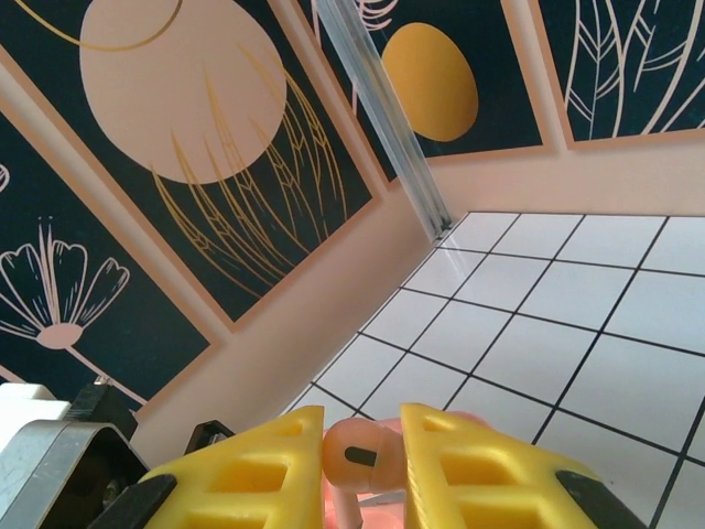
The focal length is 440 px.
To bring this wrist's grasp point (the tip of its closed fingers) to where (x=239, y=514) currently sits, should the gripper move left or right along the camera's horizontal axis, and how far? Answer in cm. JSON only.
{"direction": "left", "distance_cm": 1.7}

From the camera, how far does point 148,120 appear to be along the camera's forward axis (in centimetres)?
52.3

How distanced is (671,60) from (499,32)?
185mm

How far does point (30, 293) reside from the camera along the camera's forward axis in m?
0.472

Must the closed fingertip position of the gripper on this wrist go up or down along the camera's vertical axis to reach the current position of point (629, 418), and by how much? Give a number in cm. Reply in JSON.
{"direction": "down", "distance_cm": 9.2}

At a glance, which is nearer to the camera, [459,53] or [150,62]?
[150,62]

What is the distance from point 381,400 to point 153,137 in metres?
0.422

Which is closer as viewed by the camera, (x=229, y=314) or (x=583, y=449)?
(x=583, y=449)

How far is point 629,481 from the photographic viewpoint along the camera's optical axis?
33.1 cm

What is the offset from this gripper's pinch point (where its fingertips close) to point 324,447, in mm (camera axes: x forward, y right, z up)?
(-4, -8, -2)

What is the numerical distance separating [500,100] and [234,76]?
359 millimetres

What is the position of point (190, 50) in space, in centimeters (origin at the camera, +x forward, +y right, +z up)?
(54.1, -20.3, 27.5)

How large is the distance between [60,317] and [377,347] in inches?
15.25

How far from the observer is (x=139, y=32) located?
0.505 m

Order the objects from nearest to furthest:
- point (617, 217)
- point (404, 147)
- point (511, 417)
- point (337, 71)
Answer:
point (511, 417)
point (617, 217)
point (337, 71)
point (404, 147)

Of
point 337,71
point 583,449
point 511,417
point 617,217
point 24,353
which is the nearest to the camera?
point 583,449

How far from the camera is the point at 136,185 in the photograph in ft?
1.714

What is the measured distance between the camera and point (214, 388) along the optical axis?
1.993ft

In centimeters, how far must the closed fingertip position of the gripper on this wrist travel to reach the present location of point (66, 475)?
7.1

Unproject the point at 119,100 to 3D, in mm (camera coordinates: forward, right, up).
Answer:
(502, -271, 196)

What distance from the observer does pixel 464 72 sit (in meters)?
0.590

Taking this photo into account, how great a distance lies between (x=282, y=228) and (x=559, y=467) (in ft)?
1.988

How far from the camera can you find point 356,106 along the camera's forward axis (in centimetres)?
69.9

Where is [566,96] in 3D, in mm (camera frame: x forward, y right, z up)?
(518, 258, 207)

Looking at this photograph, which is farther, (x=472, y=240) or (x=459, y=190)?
(x=459, y=190)

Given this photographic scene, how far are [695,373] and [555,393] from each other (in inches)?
4.47

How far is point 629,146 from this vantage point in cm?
50.5
